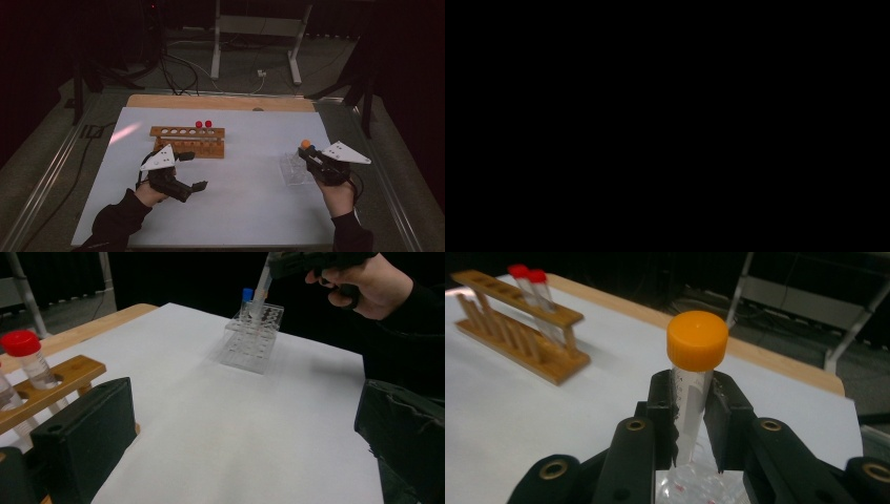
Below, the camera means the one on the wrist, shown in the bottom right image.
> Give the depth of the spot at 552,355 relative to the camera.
Around 35 centimeters
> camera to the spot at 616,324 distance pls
Around 46 centimeters
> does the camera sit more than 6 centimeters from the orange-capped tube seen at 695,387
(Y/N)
Y
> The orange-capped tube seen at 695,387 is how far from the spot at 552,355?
Around 33 centimeters
